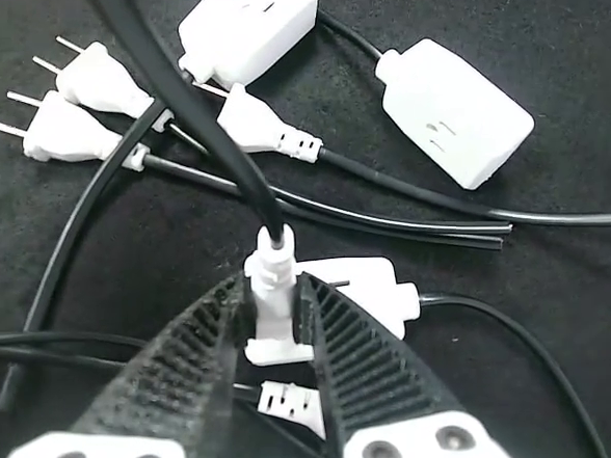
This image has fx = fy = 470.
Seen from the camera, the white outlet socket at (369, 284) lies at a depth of 14.4 centimeters.
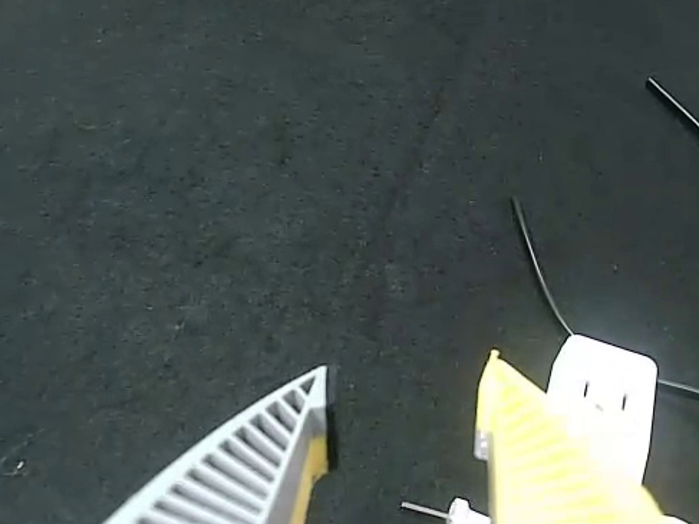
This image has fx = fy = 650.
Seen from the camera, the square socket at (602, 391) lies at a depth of 19.8 centimeters.
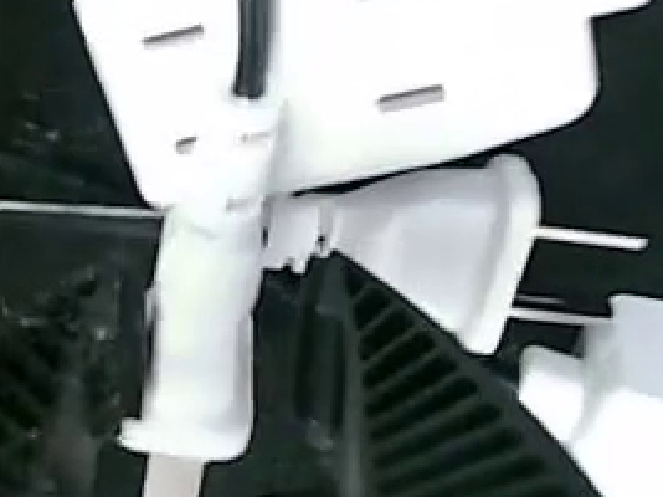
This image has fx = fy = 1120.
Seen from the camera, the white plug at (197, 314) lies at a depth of 12.3 centimeters.
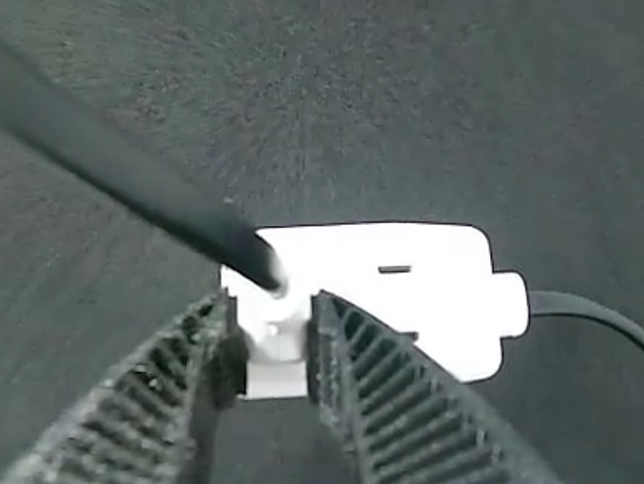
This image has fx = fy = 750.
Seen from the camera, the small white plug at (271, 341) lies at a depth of 12.8 centimeters.
